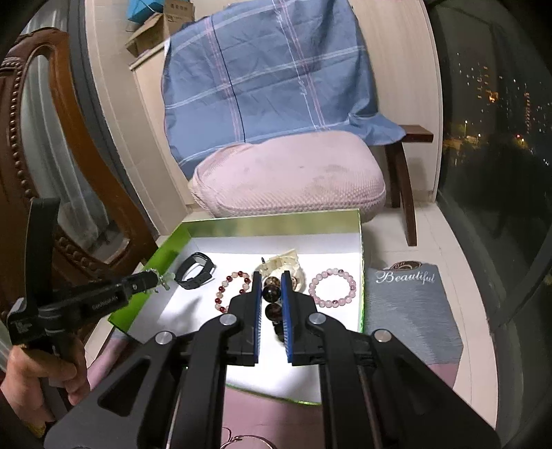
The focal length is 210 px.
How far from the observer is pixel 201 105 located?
822mm

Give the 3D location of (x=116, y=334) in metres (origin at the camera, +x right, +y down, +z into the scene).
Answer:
(-0.229, 0.160, 0.216)

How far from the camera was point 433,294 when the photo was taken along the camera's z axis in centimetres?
19.2

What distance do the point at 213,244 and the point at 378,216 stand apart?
0.890m

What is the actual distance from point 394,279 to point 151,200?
4.201ft

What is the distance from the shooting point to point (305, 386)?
15.7 centimetres

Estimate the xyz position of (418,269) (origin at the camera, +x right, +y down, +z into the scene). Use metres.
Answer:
(0.187, 0.059, 0.223)

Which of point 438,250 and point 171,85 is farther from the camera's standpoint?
point 171,85

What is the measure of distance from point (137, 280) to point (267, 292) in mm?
153

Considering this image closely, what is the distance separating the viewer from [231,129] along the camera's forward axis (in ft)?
2.745

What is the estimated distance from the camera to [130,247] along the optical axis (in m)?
0.277

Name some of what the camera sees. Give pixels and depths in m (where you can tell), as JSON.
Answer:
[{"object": "red-and-pink bead bracelet", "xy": [232, 289]}, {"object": "dark window", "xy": [500, 138]}, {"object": "cream watch", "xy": [283, 259], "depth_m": 0.273}, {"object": "brown bead bracelet", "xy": [272, 298]}, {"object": "pale pink bead bracelet", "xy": [332, 287]}, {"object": "green box", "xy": [269, 224], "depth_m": 0.284}]

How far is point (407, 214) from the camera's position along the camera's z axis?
0.726 m

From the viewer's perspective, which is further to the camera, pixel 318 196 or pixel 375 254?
pixel 375 254

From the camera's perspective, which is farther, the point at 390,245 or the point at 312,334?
the point at 390,245

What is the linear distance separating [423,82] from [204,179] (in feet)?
3.185

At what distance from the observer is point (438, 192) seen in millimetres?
888

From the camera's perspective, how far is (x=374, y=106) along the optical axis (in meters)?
0.709
